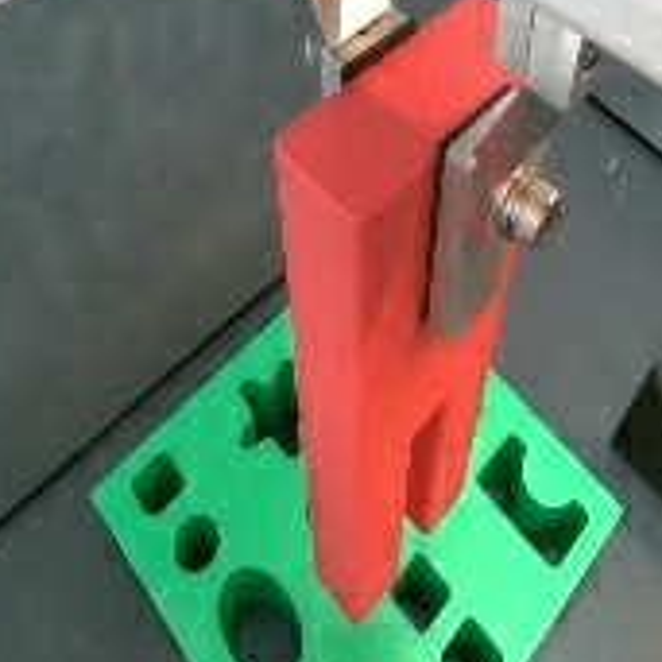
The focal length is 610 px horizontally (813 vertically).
Between the surface at column 300, row 75 and the green board at column 180, row 536, the lens is nearest to the green board at column 180, row 536.
The depth of the surface at column 118, row 652 is 37.3 centimetres.
From the look of it, the surface at column 369, row 311 is 12.4 centimetres from the camera.
With the surface at column 303, row 238 set to zero depth, the surface at column 176, row 48 sits at 35.9 centimetres.
In this image, the depth of the surface at column 315, row 257 is roughly 12.5 centimetres.
From where the picture was taken, the surface at column 470, row 501 is about 35.7 centimetres away.
